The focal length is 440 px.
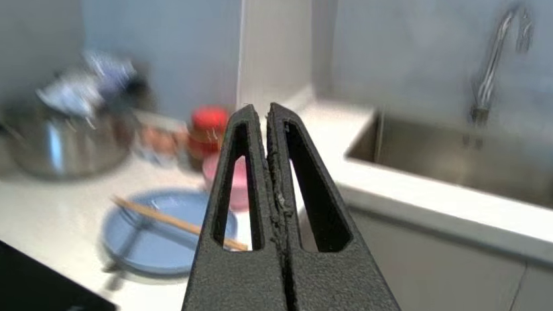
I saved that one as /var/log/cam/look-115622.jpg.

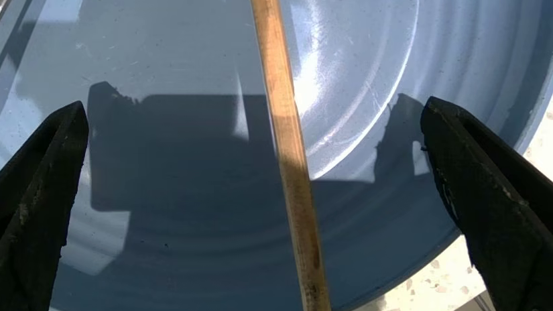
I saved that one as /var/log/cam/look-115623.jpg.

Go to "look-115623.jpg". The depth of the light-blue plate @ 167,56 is six inches.
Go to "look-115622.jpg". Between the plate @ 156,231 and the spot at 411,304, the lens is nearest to the plate @ 156,231.
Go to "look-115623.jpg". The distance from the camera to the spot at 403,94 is six inches.
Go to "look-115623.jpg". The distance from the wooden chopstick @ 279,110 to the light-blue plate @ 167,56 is two inches.
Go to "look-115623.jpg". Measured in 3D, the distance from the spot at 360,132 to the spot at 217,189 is two inches.
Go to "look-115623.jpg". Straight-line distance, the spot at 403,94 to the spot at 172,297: four inches.
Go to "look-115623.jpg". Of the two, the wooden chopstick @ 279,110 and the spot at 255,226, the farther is the spot at 255,226.
